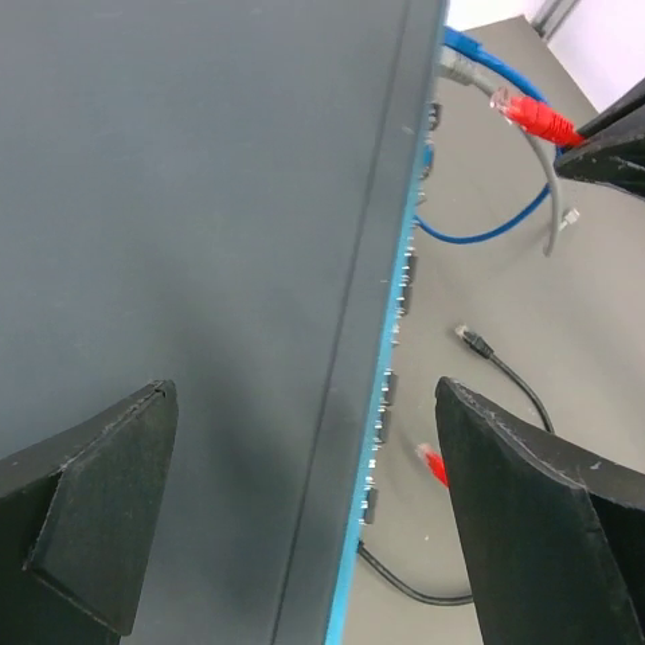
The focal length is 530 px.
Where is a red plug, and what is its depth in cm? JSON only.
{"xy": [528, 113], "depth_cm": 25.4}
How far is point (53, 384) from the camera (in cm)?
15.8
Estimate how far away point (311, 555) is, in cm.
16.1
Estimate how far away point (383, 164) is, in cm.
21.3
